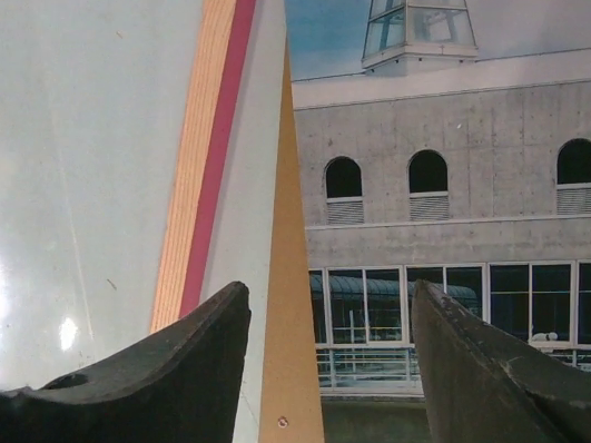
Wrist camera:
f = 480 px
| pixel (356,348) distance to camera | 22.4 centimeters |
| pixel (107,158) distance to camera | 25.4 centimeters |
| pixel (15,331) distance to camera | 29.0 centimeters |
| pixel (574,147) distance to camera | 18.4 centimeters |
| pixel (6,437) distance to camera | 4.6 centimeters |
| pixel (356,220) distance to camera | 21.4 centimeters |
